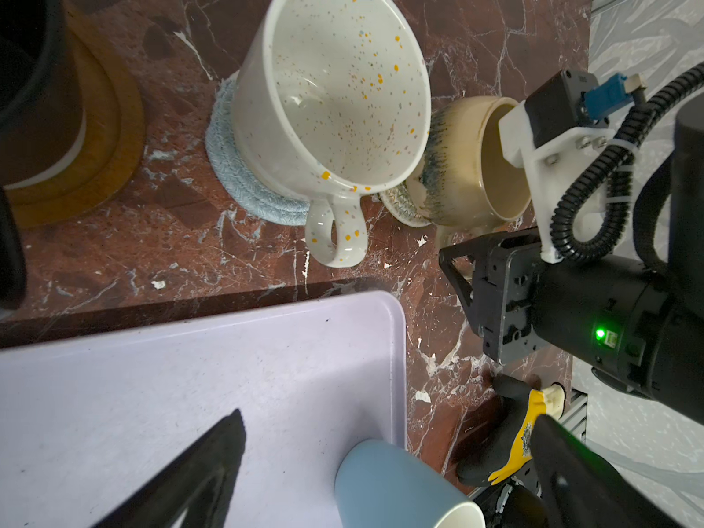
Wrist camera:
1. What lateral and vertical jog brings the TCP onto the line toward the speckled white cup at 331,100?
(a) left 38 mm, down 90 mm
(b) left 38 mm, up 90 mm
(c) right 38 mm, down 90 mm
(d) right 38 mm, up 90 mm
(b) left 38 mm, up 90 mm
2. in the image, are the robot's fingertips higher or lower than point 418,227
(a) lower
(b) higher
(a) lower
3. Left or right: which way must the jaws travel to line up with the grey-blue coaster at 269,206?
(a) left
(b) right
(a) left
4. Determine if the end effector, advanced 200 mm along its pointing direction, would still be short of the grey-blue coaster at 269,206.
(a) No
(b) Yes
(a) No
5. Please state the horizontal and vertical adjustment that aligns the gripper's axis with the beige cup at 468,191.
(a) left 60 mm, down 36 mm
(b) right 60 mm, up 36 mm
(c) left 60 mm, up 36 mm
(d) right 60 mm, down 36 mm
(b) right 60 mm, up 36 mm
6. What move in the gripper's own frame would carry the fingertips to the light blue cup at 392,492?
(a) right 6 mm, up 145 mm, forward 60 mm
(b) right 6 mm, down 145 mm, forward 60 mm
(b) right 6 mm, down 145 mm, forward 60 mm
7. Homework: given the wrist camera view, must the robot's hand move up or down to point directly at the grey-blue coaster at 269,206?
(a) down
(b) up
(b) up
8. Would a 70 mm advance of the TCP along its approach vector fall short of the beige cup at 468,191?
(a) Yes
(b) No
(a) Yes
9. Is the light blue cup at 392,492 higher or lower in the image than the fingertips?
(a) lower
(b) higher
(a) lower
